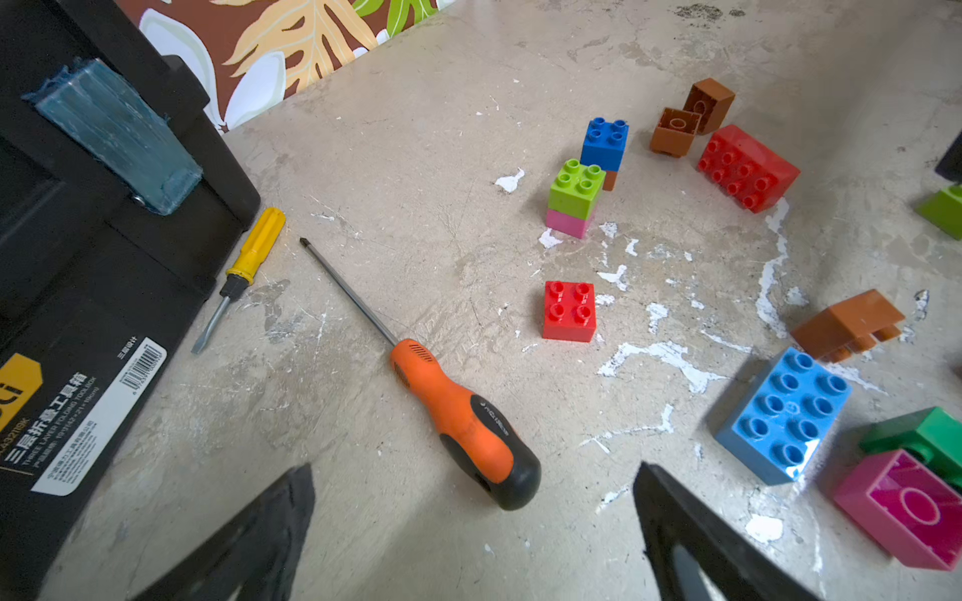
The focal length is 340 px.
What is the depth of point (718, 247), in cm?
25.2
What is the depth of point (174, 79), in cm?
22.4
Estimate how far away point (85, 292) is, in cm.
18.7
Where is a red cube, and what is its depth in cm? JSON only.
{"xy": [569, 299], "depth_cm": 22.0}
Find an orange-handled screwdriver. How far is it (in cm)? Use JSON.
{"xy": [482, 443], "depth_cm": 16.5}
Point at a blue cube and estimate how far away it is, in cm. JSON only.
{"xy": [773, 432], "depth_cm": 16.9}
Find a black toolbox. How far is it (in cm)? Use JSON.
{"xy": [108, 272], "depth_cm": 19.7}
